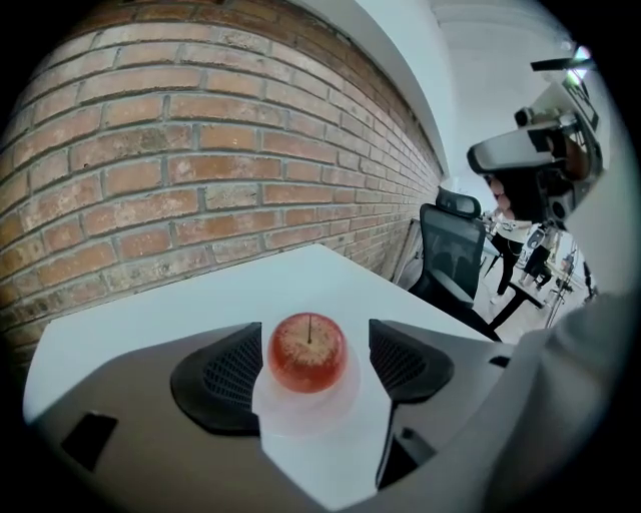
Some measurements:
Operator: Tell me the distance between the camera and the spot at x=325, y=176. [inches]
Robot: 15.9 inches
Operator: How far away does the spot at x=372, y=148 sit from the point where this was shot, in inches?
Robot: 19.5 inches
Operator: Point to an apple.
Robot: x=308, y=351
